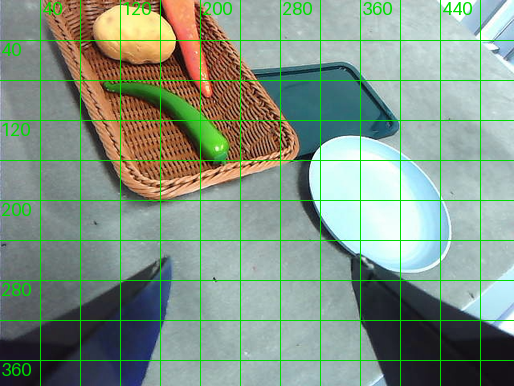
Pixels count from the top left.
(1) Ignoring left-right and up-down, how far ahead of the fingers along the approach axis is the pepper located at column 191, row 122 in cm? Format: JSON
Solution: {"value_cm": 27.9}
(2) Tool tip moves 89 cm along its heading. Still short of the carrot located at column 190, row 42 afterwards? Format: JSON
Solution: {"value": false}
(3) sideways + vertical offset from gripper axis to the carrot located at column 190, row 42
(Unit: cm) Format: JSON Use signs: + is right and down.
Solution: {"right_cm": -8.8, "down_cm": -8.8}
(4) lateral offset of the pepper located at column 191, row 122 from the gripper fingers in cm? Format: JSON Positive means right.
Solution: {"right_cm": -7.7}
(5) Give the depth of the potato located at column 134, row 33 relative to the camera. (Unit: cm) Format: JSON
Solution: {"value_cm": 41.1}
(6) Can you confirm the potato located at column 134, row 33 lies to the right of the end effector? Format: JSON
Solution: {"value": false}
